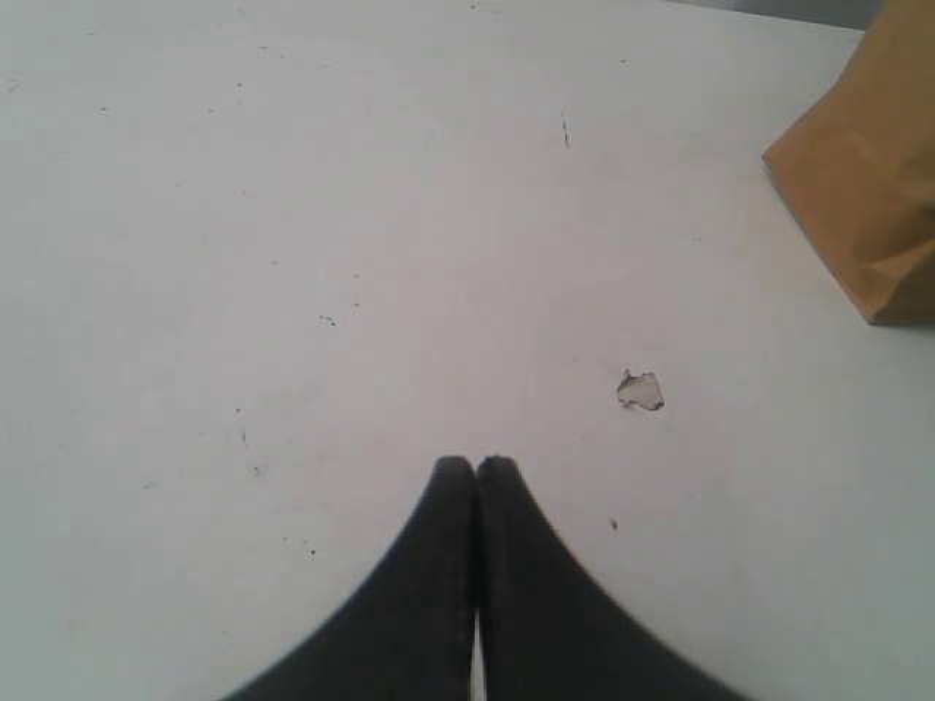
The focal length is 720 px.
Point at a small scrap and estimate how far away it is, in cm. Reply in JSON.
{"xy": [639, 389], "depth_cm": 31.6}
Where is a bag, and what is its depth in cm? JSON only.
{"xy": [869, 192], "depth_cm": 35.3}
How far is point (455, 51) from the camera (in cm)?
53.0
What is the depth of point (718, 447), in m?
0.299
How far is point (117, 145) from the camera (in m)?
0.395
